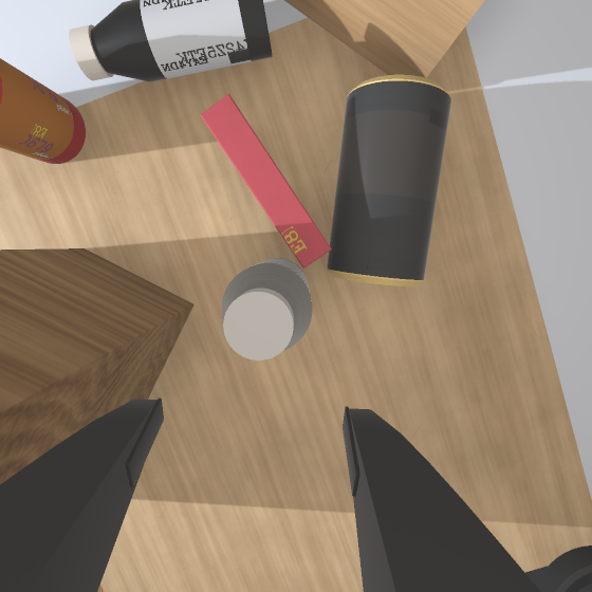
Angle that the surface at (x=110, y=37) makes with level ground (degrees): 23
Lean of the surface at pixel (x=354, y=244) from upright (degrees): 53
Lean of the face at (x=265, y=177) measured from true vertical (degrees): 90
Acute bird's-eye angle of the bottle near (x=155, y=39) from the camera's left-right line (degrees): 10
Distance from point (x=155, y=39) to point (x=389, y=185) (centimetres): 17.1
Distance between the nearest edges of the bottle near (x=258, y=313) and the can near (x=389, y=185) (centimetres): 1.6
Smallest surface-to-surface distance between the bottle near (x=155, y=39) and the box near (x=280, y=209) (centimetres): 4.1
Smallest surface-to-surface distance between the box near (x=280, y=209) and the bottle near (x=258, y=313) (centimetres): 0.4
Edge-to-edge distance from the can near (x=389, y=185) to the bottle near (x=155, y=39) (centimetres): 5.9
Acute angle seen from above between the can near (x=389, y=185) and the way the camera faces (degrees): 1
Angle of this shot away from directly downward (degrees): 8
